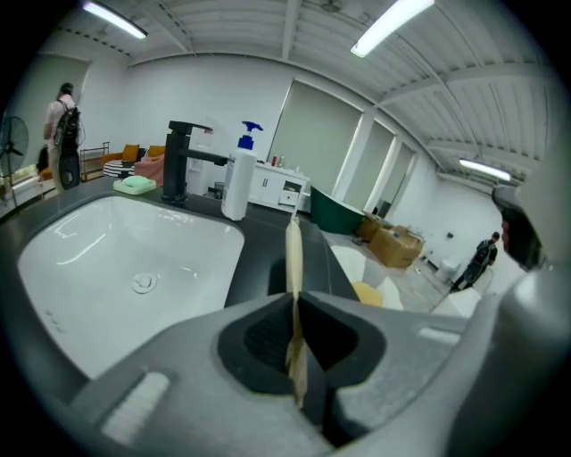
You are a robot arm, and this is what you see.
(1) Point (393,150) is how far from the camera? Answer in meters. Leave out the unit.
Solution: 2.341
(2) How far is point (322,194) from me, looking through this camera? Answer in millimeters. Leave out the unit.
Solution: 2033
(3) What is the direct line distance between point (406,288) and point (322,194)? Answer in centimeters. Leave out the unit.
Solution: 195.2
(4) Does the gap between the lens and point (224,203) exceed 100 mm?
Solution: Yes
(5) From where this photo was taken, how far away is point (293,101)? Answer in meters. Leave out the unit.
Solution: 1.862
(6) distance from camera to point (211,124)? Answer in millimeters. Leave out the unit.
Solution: 1641
